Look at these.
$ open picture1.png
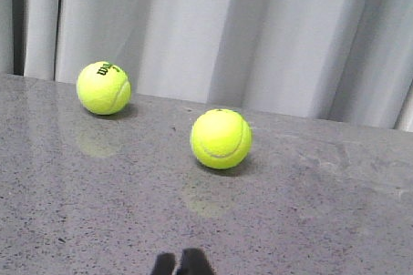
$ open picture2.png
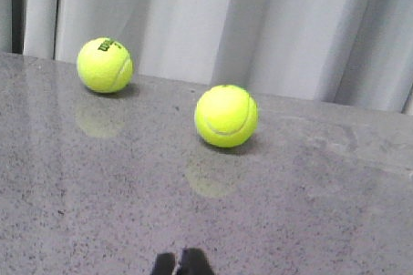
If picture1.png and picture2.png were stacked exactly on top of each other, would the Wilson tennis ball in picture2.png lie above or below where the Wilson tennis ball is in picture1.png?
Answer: above
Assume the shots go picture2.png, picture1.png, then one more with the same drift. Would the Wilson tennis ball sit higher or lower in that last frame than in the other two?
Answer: lower
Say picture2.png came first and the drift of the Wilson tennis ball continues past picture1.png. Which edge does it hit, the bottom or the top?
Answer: the bottom
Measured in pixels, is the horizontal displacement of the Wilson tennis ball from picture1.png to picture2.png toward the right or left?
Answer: left
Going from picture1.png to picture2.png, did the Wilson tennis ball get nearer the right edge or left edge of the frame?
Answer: left edge
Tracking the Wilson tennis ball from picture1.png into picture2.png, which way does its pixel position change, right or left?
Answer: left
